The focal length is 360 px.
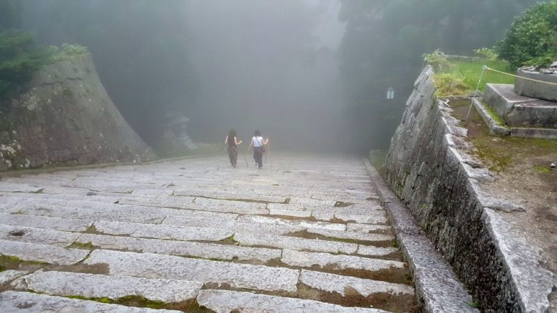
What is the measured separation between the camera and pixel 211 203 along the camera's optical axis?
5703 mm

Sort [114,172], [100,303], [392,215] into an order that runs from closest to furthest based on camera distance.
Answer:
1. [100,303]
2. [392,215]
3. [114,172]

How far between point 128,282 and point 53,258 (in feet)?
3.42

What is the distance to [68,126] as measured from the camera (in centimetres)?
1024

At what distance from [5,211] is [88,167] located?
207 inches

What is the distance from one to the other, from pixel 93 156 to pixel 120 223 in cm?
721

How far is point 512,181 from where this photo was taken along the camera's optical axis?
350cm

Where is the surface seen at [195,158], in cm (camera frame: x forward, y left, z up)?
(1555, 355, -7)

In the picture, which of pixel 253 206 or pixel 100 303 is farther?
pixel 253 206

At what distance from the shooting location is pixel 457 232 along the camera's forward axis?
3.22 metres

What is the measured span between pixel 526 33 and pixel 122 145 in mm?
11552

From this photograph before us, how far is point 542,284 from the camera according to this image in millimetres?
2199

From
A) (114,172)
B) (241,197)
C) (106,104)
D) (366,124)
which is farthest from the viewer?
(366,124)

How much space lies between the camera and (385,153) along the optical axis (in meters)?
16.8

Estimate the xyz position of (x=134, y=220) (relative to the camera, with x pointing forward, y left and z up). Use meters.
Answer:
(4.73, 1.88, -0.84)

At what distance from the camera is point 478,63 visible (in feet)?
34.6

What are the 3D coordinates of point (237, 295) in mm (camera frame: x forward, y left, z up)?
(2861, 328, -1099)

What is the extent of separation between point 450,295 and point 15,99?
406 inches

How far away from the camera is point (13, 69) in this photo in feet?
28.3

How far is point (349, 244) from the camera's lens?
394 centimetres

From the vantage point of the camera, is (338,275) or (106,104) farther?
(106,104)

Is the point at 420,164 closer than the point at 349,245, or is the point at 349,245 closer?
the point at 349,245

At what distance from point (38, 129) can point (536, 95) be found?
34.8ft
